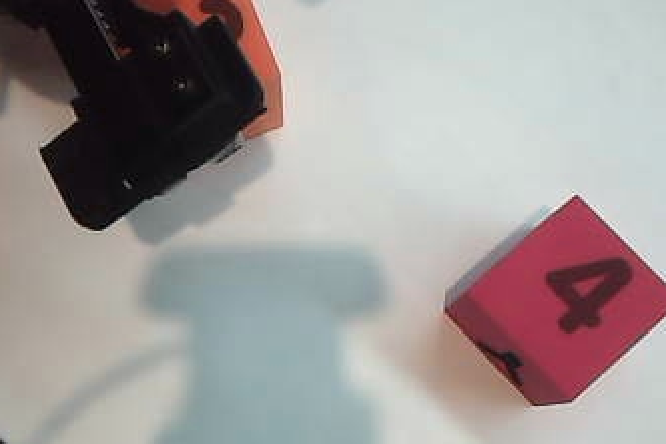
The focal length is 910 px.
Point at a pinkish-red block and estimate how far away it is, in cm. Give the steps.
Position in the image: (572, 298)
Opposite edges: (512, 251), (614, 362)
Apparent size = √((614 − 512)² + (362 − 251)²) = 151 px
True size ≈ 4.9 cm
Depth = focal length × true size ÷ apparent size = 910 × 4.9 ÷ 151 = 29.5 cm
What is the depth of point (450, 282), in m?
0.357
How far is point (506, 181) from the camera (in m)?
0.360
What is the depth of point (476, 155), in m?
0.362
